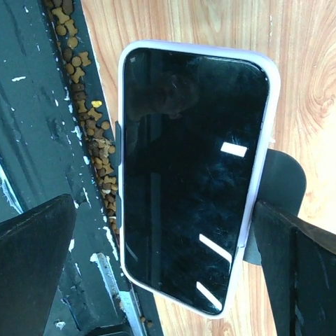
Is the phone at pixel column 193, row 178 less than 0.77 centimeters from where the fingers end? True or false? False
